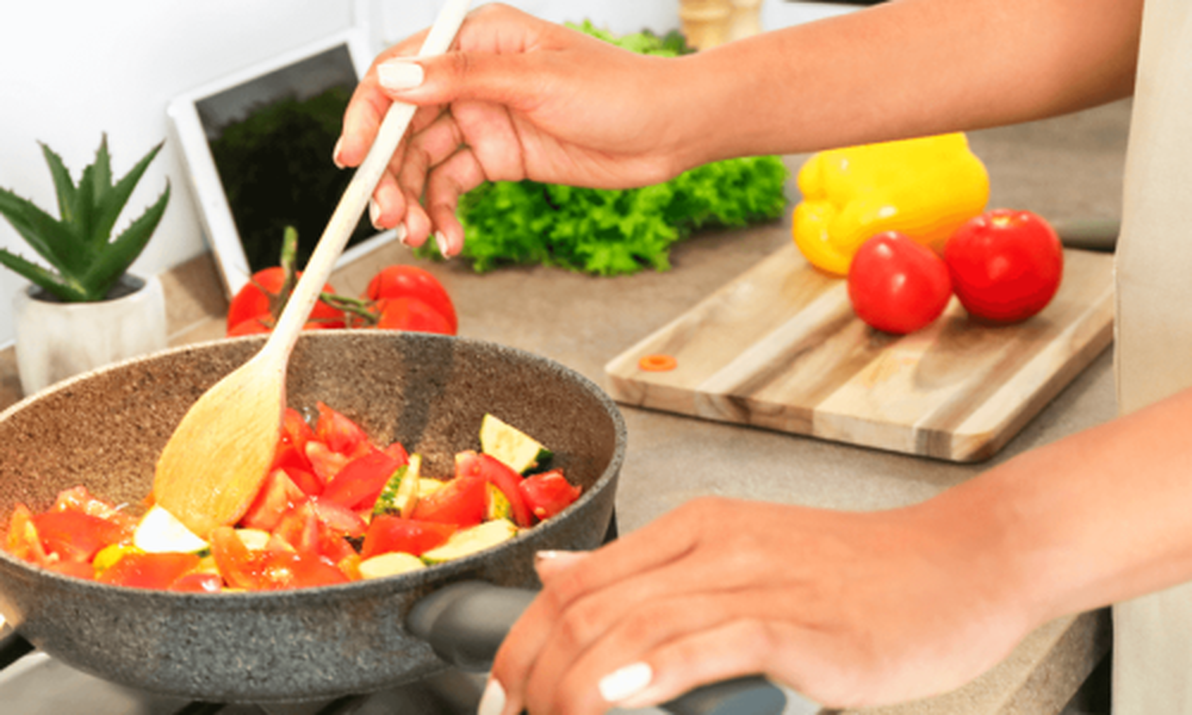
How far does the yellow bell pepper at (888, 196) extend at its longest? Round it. 12 centimeters.
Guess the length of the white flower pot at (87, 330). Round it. 8 centimeters.
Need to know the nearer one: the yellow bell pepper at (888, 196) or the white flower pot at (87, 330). The white flower pot.
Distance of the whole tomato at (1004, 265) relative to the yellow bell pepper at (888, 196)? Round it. 13 centimeters.
